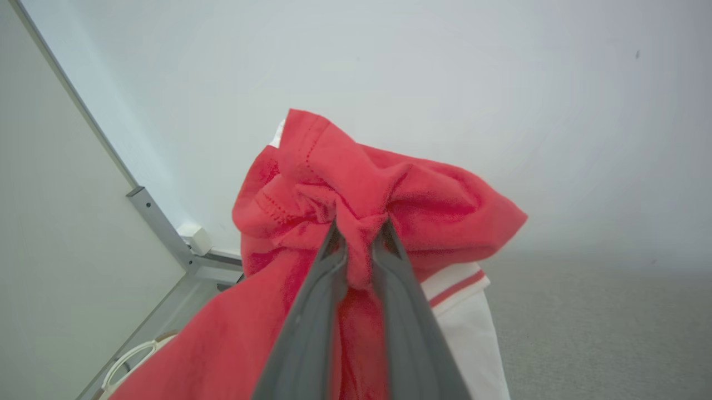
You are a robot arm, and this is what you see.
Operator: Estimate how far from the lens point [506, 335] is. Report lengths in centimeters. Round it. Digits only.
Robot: 29
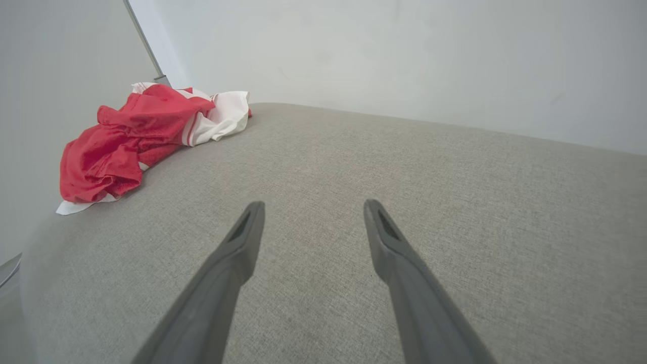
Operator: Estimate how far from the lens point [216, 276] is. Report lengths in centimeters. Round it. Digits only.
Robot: 7
